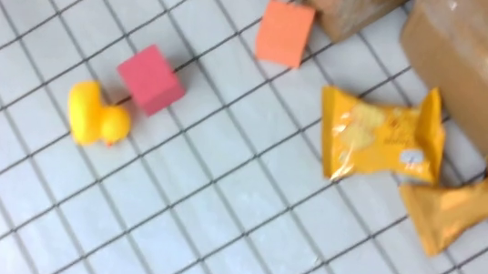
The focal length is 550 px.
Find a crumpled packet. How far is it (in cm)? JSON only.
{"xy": [452, 215], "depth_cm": 39.3}
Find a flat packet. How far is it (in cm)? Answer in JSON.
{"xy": [380, 132], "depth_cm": 40.8}
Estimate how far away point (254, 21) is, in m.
0.46
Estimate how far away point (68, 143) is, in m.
0.46
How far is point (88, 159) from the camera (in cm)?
45.8
